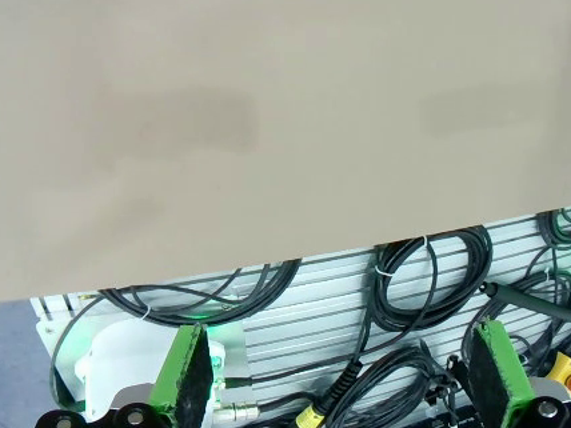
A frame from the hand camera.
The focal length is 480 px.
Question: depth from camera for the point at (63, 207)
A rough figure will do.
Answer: Roughly 29 centimetres.

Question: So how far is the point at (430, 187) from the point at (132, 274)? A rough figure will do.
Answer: ~23 centimetres

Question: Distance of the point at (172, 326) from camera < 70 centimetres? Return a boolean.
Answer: True

